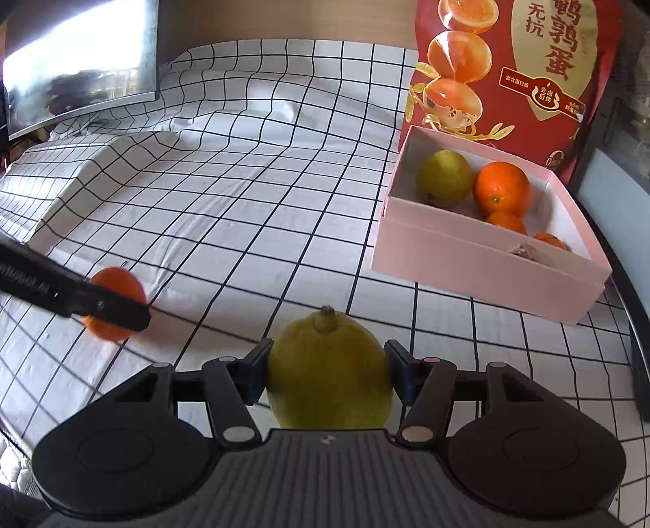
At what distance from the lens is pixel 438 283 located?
22.4 centimetres

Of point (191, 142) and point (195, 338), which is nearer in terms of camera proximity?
point (195, 338)

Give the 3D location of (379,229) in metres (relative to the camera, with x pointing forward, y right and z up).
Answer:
(0.209, 0.036, 0.030)

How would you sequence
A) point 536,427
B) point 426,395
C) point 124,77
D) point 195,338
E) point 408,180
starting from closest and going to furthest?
point 536,427 < point 426,395 < point 195,338 < point 408,180 < point 124,77

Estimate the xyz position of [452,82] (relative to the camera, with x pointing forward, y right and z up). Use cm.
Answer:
(29.4, 15.3, 23.4)

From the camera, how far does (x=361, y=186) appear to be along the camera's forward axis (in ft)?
1.102

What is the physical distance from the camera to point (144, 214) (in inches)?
11.18

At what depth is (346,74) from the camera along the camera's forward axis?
403 mm

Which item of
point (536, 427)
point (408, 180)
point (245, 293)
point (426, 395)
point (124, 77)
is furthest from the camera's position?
point (124, 77)

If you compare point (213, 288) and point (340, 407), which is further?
point (213, 288)

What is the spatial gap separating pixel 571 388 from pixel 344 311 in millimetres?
188

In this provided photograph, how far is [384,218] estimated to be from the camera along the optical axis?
0.664 ft

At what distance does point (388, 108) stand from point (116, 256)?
422 millimetres

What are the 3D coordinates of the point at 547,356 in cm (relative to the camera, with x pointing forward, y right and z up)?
(18.1, 16.9, -6.4)

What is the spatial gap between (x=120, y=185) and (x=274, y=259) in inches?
10.98

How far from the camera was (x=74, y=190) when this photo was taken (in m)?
0.284

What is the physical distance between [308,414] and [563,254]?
200 millimetres

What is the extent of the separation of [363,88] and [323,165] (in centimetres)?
16.9

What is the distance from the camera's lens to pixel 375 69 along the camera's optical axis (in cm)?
38.3

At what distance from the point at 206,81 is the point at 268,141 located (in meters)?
0.175

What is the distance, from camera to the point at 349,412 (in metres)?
0.099

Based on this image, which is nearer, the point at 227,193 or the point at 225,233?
the point at 225,233

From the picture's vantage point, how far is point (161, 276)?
0.727ft
